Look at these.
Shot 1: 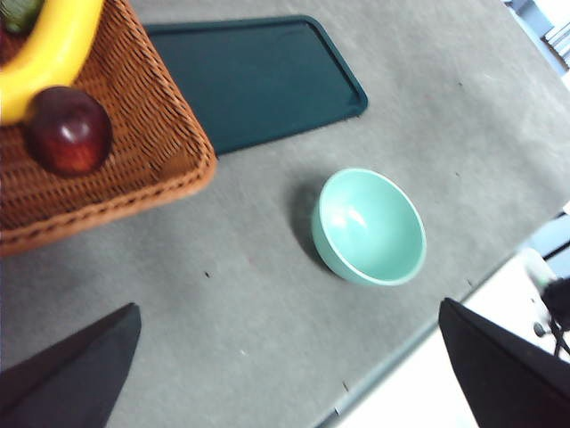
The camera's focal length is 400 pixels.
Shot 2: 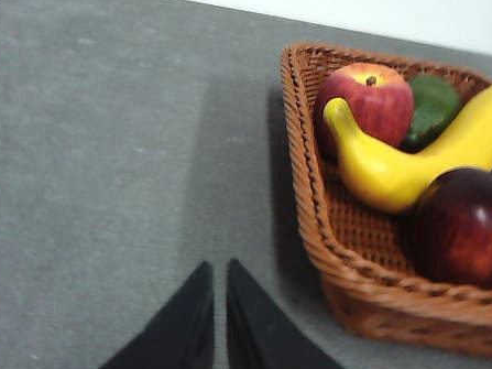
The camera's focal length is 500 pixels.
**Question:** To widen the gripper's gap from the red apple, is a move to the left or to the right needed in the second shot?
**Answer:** left

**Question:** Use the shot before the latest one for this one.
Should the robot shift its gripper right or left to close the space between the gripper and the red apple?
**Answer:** left

